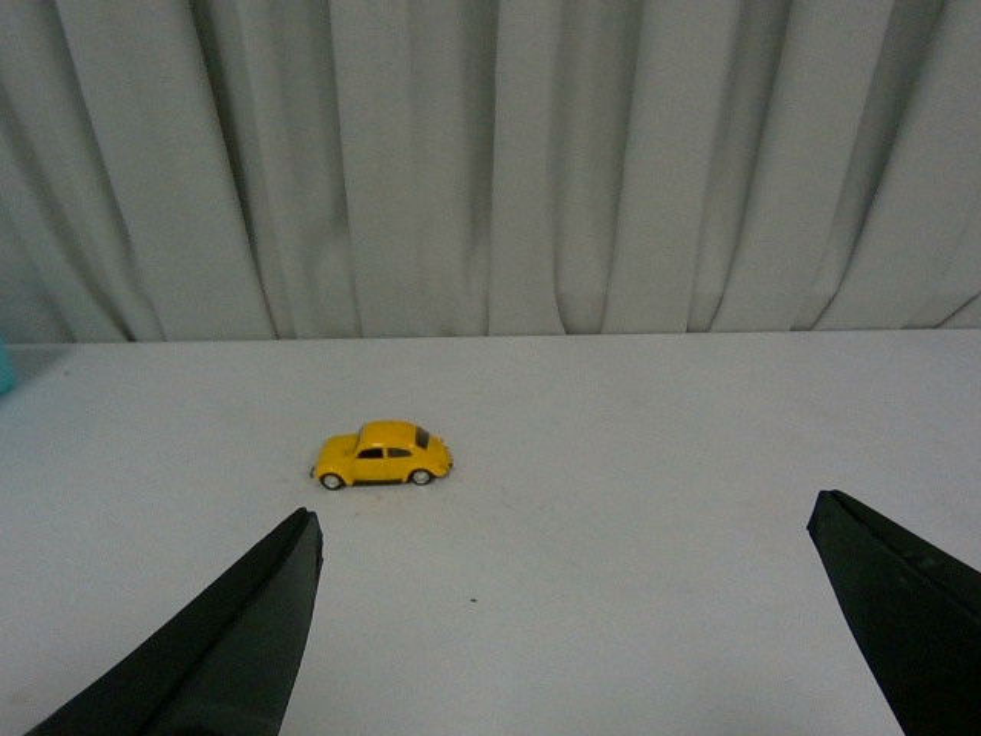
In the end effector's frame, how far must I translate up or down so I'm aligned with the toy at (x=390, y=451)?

19.8 centimeters down

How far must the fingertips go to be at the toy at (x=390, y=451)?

35.0 centimeters

